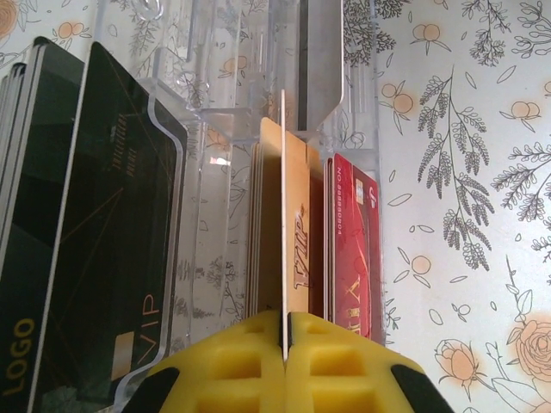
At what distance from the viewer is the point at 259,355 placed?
0.224ft

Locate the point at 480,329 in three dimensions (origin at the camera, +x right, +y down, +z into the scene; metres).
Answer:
(0.097, 0.059, 0.159)

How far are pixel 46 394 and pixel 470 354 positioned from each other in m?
0.17

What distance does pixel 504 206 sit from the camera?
0.553ft

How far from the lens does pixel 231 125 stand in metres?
0.20

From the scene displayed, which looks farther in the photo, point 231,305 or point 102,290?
point 231,305

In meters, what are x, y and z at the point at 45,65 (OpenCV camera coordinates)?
(-0.054, -0.033, 0.077)

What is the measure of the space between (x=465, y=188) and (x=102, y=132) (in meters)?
0.17

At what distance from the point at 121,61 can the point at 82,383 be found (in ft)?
0.70

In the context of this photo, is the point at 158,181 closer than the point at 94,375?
No

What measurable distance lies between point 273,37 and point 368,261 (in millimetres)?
152

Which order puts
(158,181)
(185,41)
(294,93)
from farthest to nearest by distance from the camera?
(185,41), (294,93), (158,181)

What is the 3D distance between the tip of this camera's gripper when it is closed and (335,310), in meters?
0.03

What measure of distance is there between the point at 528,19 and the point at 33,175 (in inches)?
9.65

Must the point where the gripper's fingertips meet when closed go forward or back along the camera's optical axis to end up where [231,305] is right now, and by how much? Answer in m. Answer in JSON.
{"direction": "forward", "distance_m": 0.087}

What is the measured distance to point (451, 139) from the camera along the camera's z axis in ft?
0.59

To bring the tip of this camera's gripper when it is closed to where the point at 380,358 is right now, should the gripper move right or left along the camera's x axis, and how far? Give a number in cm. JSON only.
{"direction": "right", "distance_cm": 1.8}

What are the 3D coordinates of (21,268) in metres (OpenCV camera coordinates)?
(-0.053, 0.013, 0.069)

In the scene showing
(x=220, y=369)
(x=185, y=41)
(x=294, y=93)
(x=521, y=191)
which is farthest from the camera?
(x=185, y=41)

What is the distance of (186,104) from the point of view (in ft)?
0.69

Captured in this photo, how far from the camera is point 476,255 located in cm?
16.6

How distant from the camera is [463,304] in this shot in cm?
16.3

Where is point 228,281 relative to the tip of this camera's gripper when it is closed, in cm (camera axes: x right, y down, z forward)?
(-2.9, 0.6, 8.9)

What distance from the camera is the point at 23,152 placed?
2.80 inches

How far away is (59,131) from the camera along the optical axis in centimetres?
7.9

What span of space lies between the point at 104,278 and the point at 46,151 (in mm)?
33

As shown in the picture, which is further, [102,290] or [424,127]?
[424,127]
